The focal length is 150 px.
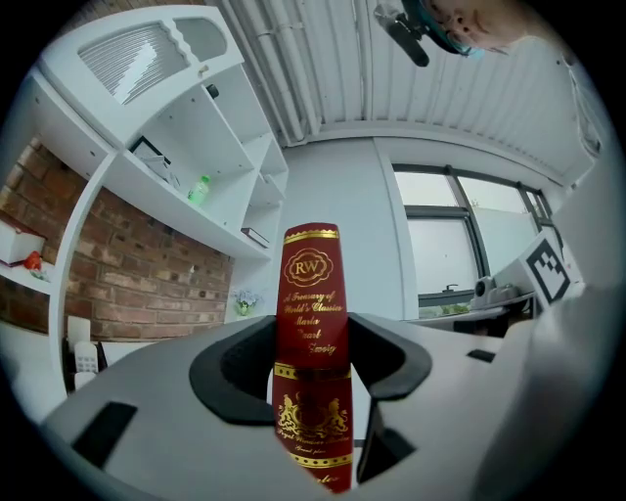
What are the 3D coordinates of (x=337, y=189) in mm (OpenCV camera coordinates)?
(238, -474, 1218)

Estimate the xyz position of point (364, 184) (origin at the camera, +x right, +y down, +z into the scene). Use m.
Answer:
(0.464, -0.514, 1.177)

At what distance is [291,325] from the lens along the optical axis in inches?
3.81

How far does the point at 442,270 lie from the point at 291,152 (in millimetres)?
1975

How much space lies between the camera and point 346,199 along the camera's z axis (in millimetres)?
1159

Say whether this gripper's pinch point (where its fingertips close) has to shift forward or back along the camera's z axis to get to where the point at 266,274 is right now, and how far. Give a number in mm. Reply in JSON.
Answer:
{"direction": "forward", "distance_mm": 607}

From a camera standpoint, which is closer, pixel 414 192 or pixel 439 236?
pixel 439 236

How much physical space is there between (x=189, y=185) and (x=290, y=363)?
708 millimetres

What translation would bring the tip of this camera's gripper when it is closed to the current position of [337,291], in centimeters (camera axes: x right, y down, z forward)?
(1.2, -1.9, -0.7)

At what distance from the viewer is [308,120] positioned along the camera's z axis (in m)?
1.11

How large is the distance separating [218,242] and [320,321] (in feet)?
1.96

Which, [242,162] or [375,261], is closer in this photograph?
[242,162]

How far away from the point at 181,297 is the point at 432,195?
2236mm

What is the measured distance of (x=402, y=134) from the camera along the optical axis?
4.054 ft

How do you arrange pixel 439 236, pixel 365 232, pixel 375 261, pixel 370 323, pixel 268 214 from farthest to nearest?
pixel 439 236 > pixel 365 232 > pixel 375 261 > pixel 268 214 > pixel 370 323

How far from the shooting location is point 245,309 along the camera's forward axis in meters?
0.59

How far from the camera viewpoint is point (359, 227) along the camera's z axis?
3.431 feet

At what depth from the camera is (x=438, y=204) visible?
1272 mm

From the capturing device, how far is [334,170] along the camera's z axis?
1.31 m

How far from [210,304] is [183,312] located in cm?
16.6

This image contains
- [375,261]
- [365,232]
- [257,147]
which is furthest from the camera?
[365,232]

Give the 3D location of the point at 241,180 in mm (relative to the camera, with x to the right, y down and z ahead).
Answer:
(-295, -272, 569)

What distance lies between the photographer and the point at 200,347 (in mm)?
53

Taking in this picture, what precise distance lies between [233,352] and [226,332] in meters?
0.02

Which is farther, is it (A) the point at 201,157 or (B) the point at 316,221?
(B) the point at 316,221

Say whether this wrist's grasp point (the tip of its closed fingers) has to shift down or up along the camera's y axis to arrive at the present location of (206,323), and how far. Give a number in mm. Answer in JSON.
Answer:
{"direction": "down", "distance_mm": 357}

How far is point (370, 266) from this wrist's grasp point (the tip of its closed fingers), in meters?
0.91
